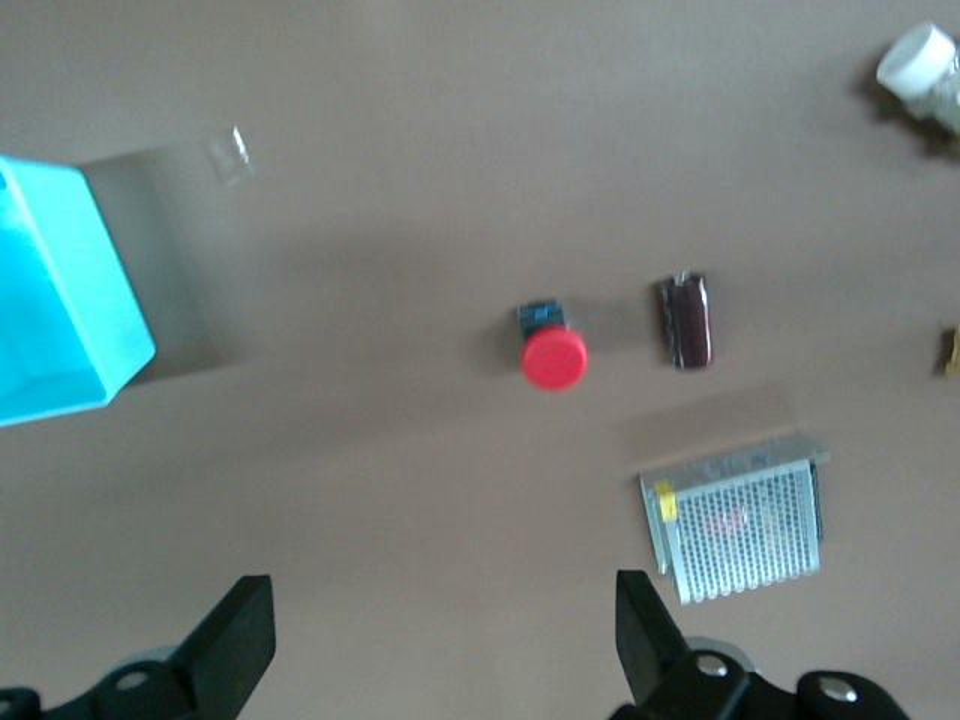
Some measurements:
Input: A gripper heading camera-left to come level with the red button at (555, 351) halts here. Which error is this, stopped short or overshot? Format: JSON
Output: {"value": "overshot"}
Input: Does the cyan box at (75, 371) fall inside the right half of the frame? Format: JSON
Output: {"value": "no"}
